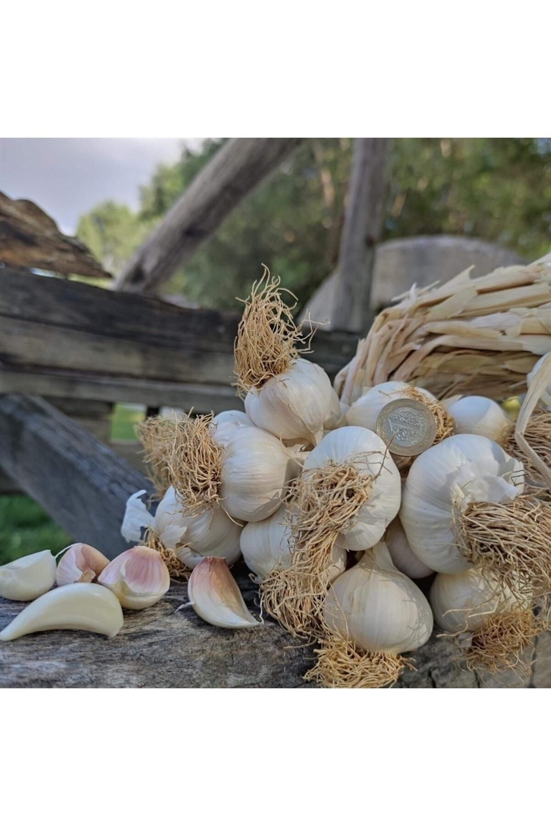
Estimate the coin at [407, 427]'s real width, not how big it looks in the image. (in mm) Around 25 millimeters
I need the width of the pink-tinged garlic clove at [136, 577]. (in mm) Around 27 millimeters
So how far away from us is the coin at [407, 427] in this picture? (in mm) Around 356 millimeters
